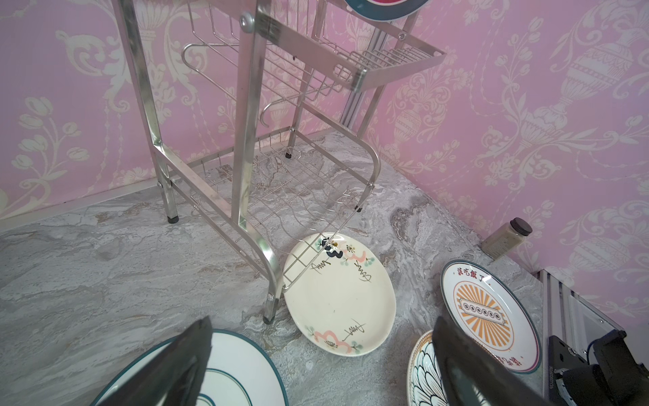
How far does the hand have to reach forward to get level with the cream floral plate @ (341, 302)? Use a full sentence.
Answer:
Along where the gripper points, the separation between its tips and the cream floral plate @ (341, 302) is 21.1 cm.
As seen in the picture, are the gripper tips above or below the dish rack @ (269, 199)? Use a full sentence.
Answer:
In the picture, the gripper tips are below the dish rack @ (269, 199).
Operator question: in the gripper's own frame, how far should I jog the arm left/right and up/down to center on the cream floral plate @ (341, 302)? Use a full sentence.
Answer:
It's 3.6 cm to the right and 23.2 cm down in the gripper's frame.
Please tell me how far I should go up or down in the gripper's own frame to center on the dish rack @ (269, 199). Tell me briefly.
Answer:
Move 13.4 cm down.
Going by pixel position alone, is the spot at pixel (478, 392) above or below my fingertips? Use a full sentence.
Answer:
The spot at pixel (478, 392) appears below the fingertips in the picture.
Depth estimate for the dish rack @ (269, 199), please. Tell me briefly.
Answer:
The dish rack is at a depth of 49.4 cm.
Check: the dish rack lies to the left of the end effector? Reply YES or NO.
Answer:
YES
